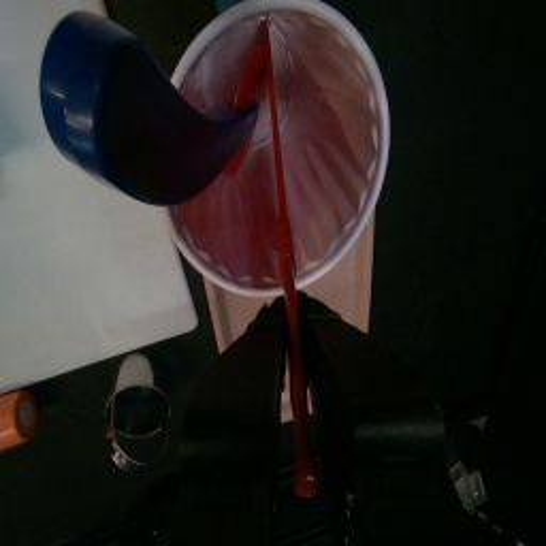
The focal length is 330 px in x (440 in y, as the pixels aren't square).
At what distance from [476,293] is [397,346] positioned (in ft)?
0.344

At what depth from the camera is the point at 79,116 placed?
8.8 centimetres

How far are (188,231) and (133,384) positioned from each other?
180 mm

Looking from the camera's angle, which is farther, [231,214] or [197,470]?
[231,214]

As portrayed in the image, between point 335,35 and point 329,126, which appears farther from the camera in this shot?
point 329,126

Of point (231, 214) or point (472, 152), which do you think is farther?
point (472, 152)

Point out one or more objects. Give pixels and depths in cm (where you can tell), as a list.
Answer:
- blue knife [120, 118]: 9.5 cm
- red cup [320, 131]: 20.0 cm
- red knife [286, 259]

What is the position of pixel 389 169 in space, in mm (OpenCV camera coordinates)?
(101, -69, 296)

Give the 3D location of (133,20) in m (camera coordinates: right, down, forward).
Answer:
(-0.087, -0.117, 0.203)

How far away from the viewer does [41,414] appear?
1.083 ft

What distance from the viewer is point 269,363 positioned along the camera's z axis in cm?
9.1

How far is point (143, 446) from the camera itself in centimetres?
30.0

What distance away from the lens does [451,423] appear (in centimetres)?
50.7

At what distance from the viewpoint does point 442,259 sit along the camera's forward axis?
0.361m

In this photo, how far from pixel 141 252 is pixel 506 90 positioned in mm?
327

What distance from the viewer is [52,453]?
0.358 m

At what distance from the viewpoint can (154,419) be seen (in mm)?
313

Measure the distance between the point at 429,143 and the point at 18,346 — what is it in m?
0.384
